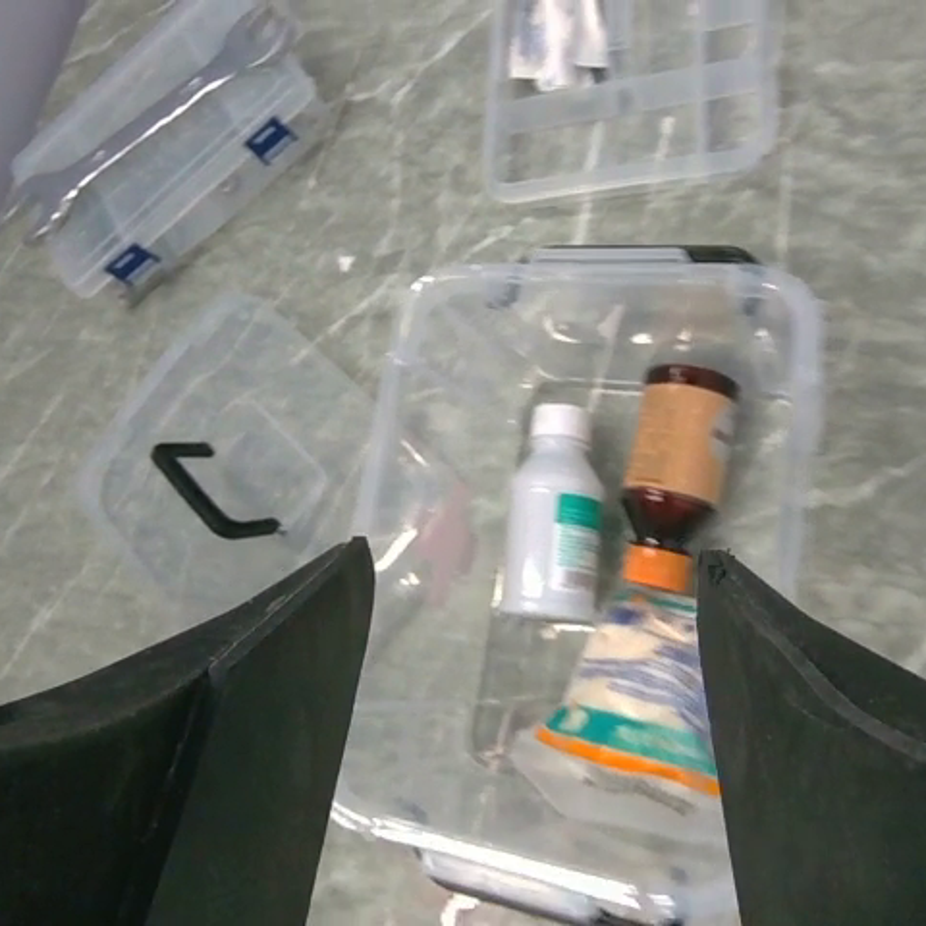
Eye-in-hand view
Suppose a robot labels objects in order along a horizontal pass, and the lid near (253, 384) gets an earlier label than the white bottle near (554, 521). Did it start at the left or right? Answer in JSON.
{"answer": "left"}
To guide a person at the camera from the white bottle near (554, 521) to the lid, do I say go left or right? Answer in JSON.
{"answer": "left"}
